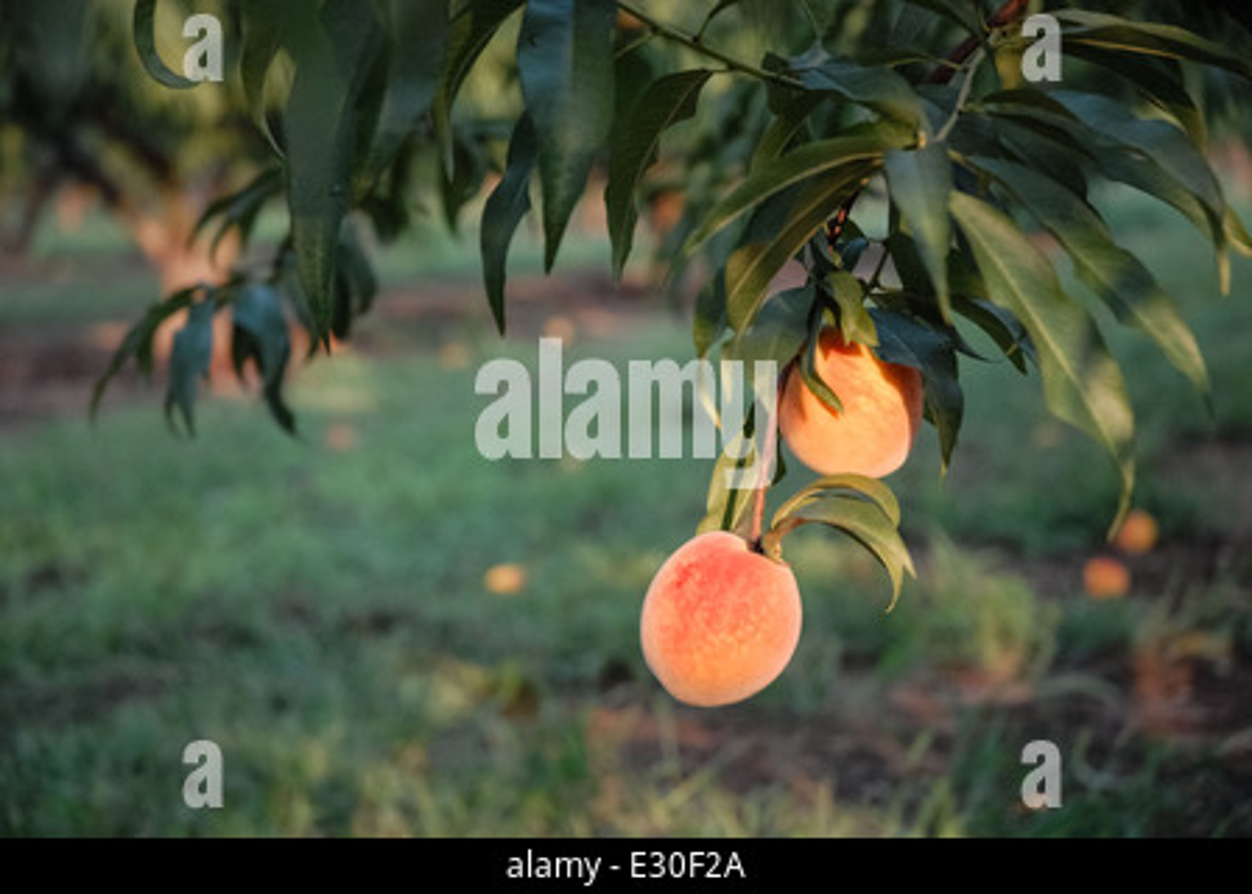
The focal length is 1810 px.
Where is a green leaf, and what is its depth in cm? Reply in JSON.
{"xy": [1054, 333], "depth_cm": 64.2}
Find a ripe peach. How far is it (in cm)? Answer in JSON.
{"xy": [719, 621], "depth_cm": 79.2}
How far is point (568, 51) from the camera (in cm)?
65.7
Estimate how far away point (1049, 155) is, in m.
0.69
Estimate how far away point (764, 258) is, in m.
0.70
